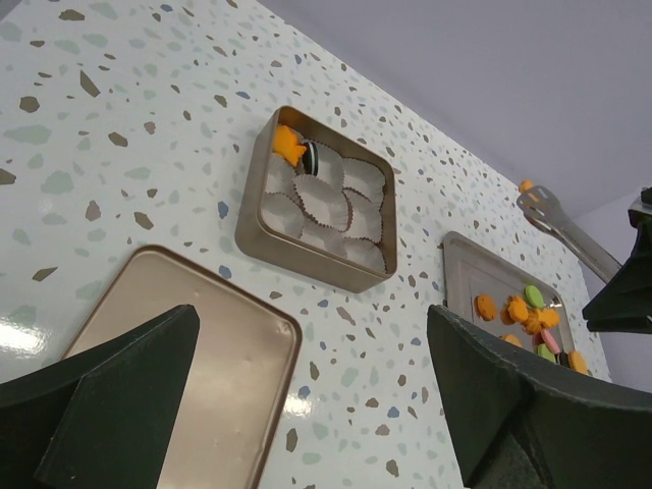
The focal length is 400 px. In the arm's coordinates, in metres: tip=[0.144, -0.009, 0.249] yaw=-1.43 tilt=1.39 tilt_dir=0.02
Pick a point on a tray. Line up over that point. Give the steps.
Tray: pixel (248, 343)
Spot straight below the gripper: (157, 397)
Offset right in the image: about 0.075 m
Offset up in the image: about 0.056 m
Image right, in the arm's axes = (cos(yaw), sin(yaw)) = (cos(-1.43), sin(-1.43)) = (0.140, -0.990)
Image up, in the arm's axes = (-sin(yaw), cos(yaw)) = (0.990, 0.140)
Move = offset right * image right + offset up * image up = 0.075 * (0.140, -0.990) + 0.056 * (0.990, 0.140) = (0.066, -0.066) m
New position = tip + move = (0.144, -0.009) + (0.066, -0.066) = (0.210, -0.075) m
Length of the move = sqrt(0.066^2 + (-0.066)^2) = 0.093 m
Lined up before the move (within 0.02 m)? 0.093 >= 0.02, so no
